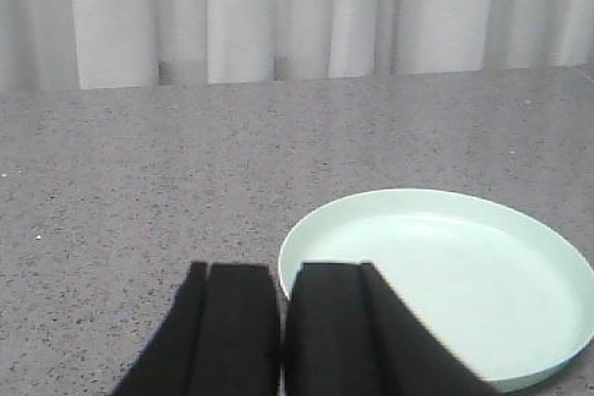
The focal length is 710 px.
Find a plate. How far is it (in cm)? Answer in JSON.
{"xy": [497, 286], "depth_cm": 44.4}
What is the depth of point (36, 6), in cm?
75.5
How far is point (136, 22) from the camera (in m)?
0.753
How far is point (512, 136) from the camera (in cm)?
66.5
